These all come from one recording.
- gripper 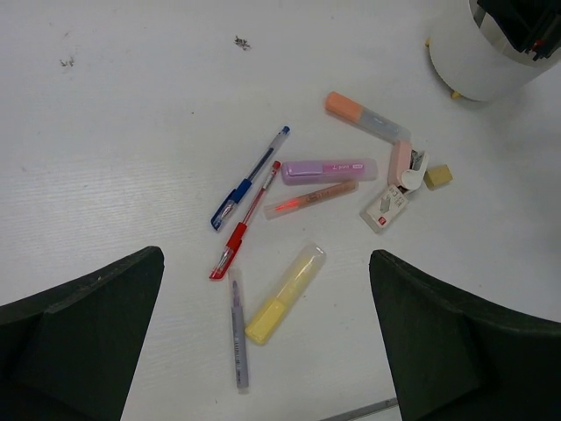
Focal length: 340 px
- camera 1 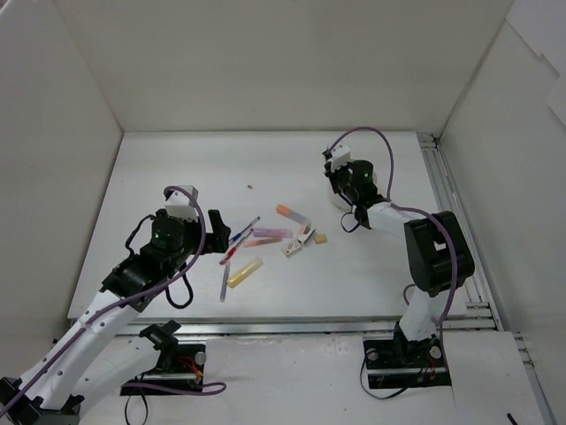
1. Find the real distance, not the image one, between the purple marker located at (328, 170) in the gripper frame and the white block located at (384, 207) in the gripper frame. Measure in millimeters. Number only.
78
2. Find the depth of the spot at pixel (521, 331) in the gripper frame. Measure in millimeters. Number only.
60
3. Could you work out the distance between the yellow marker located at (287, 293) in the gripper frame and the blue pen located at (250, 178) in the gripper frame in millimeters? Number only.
129
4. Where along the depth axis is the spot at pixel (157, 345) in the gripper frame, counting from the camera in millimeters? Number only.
321
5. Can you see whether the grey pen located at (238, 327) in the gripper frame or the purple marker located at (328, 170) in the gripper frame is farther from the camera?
purple marker
